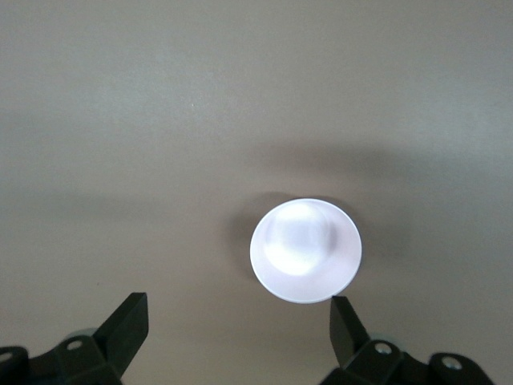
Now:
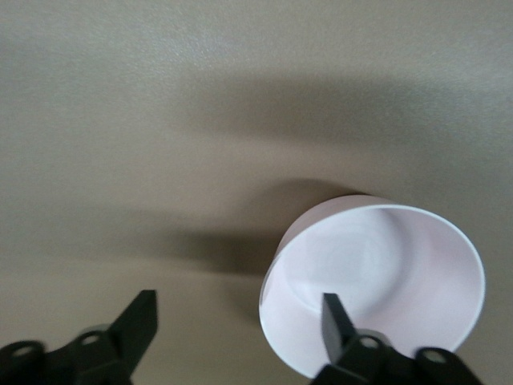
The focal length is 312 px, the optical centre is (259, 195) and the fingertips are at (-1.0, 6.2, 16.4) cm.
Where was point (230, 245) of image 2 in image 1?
[234, 226]
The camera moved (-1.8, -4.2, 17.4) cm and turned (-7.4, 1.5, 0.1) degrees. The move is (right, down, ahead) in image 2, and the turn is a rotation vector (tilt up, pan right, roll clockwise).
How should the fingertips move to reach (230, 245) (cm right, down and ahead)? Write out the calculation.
Match in image 1: (234, 226)
Lens distortion: small
Corrected for the turn = (234, 226) rotated by (7.4, -1.5, -0.1) degrees = (226, 186)
Disparity in y = 186 − 245 = -59 px
Pixels from centre = 186 − 195 = -9 px
Depth = (focal length × move down − pixels from centre × move ahead) / disparity = (312 × (-4.2) − (-9) × 17.4) / (-59) = (-1310.4 − (-156.6)) / (-59) = -1153.8 / (-59) = 19.6 cm
Right of the camera = (x − centre x) × depth / focal length = (230 − 259) × 19.6 / 312 = -1.8 cm
Down from the camera = (y − centre y) × depth / focal length = (245 − 195) × 19.6 / 312 = 3.1 cm
Offset = (right, down, depth) − fingertips = (-1.8, 3.1, 19.6) − (-1.0, 6.2, 16.4) = (-0.8, -3.1, 3.2) cm
Between the fingers? no
